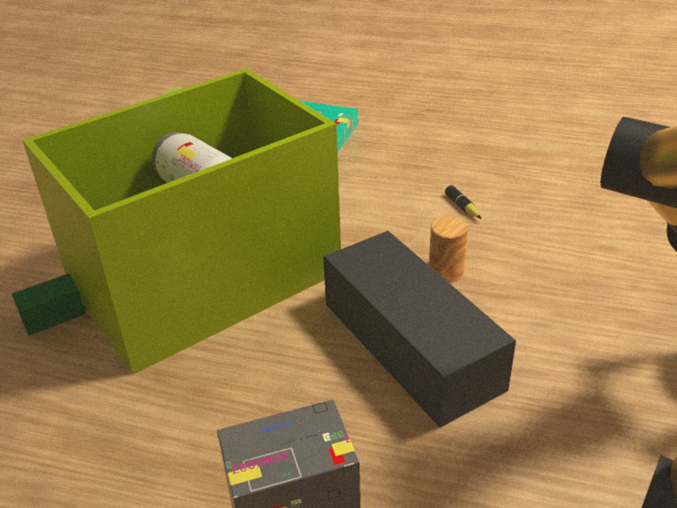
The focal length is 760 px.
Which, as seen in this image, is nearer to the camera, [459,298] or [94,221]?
[94,221]

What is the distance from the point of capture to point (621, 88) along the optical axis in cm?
141.6

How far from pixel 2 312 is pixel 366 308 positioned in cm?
47.3

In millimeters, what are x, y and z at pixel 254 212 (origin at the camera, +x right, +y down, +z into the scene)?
(-96, -48, 870)

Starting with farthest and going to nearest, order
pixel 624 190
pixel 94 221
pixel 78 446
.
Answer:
1. pixel 78 446
2. pixel 94 221
3. pixel 624 190

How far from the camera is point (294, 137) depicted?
0.858 metres

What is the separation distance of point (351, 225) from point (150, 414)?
0.410 meters

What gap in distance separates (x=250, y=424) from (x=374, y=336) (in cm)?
29.3

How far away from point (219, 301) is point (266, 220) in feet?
0.370

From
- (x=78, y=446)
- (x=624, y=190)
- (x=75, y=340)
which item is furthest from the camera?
(x=75, y=340)

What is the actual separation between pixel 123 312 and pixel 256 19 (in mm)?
1099

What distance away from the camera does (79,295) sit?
94.5cm

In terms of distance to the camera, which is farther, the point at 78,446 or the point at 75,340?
the point at 75,340

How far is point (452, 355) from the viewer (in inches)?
30.65

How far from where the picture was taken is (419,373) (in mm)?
800

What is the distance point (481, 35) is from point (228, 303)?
0.990m

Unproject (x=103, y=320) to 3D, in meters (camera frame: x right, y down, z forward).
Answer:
(-0.277, 0.078, 0.899)

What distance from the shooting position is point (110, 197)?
970mm

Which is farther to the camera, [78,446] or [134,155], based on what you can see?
[134,155]

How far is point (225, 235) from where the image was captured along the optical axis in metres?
0.861

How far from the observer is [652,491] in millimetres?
551

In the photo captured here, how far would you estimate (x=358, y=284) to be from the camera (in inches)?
34.29

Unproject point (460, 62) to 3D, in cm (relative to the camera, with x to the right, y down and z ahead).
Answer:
(24.5, -38.4, 153.0)
